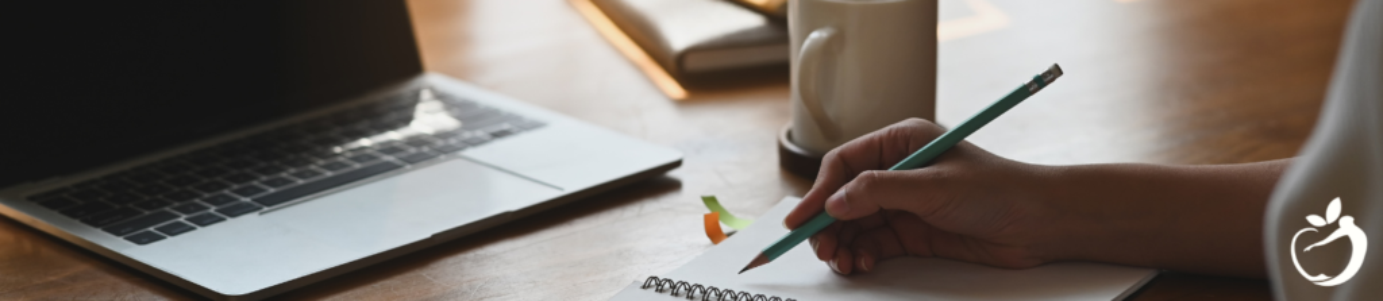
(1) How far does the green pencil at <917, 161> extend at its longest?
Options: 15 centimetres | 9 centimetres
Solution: 15 centimetres
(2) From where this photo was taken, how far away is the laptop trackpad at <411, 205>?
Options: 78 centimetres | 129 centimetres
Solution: 78 centimetres
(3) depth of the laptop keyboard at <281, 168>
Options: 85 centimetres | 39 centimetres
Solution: 85 centimetres
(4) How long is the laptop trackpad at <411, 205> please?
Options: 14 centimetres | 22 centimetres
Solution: 14 centimetres
